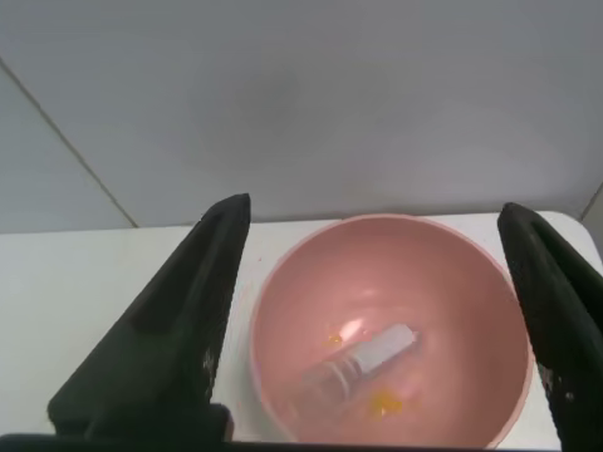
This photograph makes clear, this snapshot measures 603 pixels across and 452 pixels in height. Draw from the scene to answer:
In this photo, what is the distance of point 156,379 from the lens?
0.071m

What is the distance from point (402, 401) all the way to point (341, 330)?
58 millimetres

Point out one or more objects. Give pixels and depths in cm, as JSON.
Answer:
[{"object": "drained red tube", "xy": [361, 358], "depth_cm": 22.8}]

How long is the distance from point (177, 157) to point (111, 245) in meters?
0.117

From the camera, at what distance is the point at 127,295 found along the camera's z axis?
0.333 m

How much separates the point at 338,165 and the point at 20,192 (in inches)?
10.02

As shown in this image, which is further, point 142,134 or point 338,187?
point 338,187

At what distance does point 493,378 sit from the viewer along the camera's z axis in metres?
0.213

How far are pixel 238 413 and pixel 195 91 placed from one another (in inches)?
8.12

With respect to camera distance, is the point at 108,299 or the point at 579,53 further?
the point at 108,299

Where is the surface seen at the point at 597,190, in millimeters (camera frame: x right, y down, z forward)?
(238, -29, 306)

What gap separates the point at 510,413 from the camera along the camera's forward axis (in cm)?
18.1

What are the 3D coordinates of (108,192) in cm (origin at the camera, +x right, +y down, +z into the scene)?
(-15.2, -2.6, 33.8)

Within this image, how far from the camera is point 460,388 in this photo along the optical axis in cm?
23.3

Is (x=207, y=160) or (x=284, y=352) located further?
(x=207, y=160)

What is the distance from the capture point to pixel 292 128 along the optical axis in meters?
0.275

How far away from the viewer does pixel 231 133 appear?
282mm

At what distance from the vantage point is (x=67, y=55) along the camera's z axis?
0.795ft
